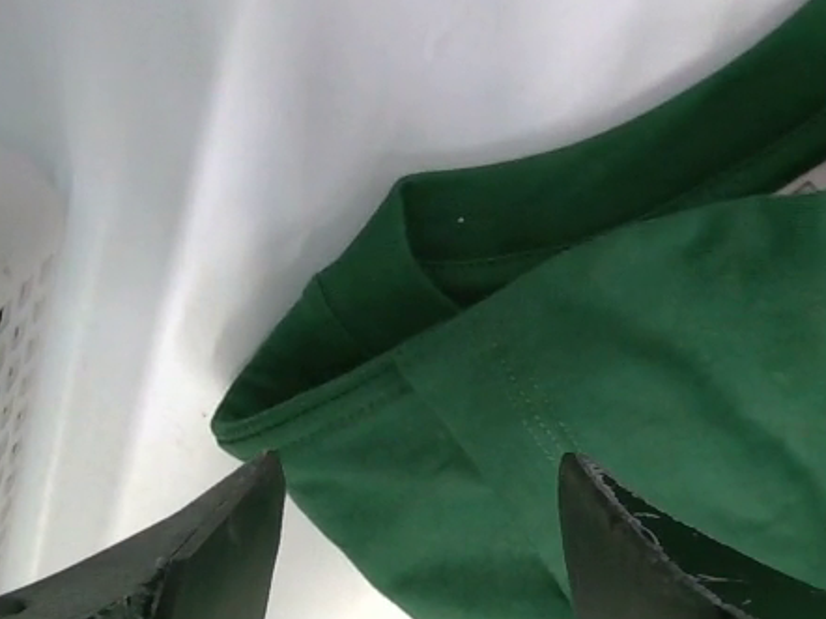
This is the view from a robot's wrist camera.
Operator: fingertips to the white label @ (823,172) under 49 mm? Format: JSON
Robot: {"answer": false}
